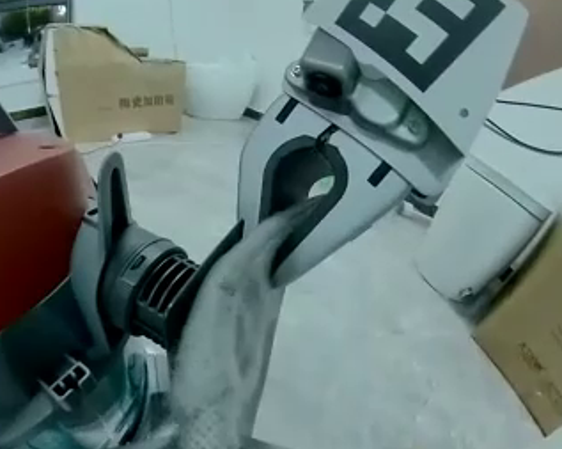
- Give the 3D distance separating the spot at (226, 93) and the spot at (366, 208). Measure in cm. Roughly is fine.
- Roughly 242 cm.
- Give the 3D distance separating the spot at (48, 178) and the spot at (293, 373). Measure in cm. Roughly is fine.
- Roughly 55 cm.
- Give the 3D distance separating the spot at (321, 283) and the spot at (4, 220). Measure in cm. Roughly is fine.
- Roughly 78 cm.
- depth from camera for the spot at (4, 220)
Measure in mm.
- Roughly 79 mm.
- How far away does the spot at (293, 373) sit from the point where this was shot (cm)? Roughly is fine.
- Roughly 51 cm.
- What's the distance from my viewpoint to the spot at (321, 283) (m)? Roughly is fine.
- Roughly 0.80 m.
